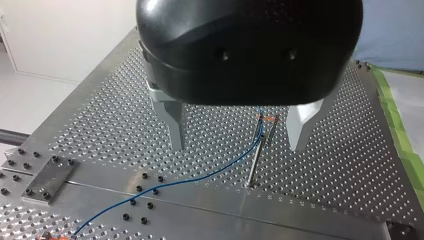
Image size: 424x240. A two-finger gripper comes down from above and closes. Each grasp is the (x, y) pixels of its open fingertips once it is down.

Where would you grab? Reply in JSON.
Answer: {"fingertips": [[249, 146], [266, 149]]}

